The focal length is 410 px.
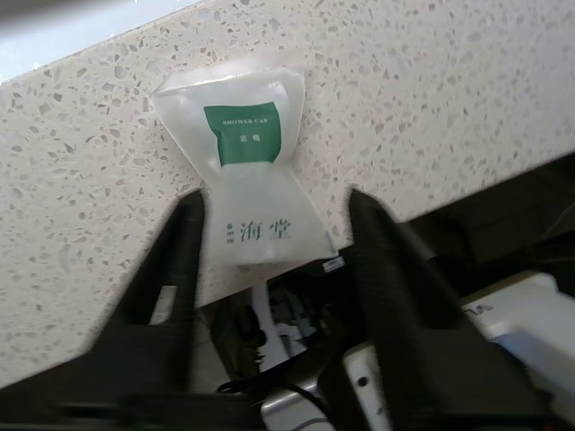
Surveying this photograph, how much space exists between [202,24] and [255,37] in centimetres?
2.4

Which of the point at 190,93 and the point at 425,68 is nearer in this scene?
the point at 190,93

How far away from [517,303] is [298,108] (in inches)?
10.73

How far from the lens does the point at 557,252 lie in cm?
39.1

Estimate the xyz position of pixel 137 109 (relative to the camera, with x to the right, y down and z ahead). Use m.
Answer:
(-0.067, -0.047, 0.176)

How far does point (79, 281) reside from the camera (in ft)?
0.60

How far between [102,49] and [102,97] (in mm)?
20

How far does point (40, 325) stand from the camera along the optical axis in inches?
7.14

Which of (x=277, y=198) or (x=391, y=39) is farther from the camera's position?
(x=391, y=39)

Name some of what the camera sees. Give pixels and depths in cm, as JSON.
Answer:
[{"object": "pouch", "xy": [253, 173], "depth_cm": 14.9}, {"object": "counter", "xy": [0, 198], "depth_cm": 17.1}]

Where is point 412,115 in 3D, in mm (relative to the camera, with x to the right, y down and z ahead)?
(57, -46, 197)

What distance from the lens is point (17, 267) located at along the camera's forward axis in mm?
176

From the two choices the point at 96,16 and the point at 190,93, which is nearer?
the point at 190,93

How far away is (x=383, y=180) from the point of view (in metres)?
0.20

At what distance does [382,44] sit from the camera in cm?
18.9

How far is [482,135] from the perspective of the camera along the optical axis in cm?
20.3

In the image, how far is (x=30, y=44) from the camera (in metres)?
0.28

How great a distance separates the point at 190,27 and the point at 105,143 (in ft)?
0.21
